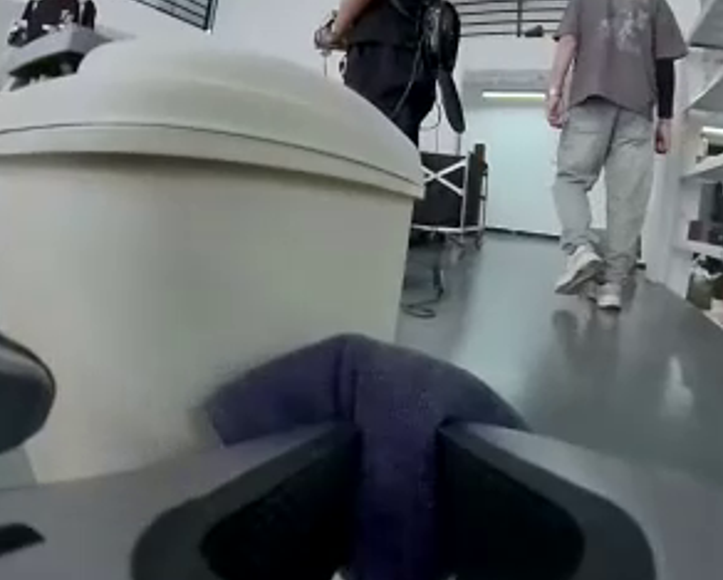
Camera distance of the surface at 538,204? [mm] It's about 5171 mm away.
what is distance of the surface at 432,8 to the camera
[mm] About 1140 mm.
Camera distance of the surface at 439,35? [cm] Its depth is about 117 cm.
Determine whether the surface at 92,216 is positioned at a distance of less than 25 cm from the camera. Yep
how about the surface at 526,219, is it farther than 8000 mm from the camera Nope
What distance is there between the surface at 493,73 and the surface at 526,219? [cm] My estimate is 224 cm.
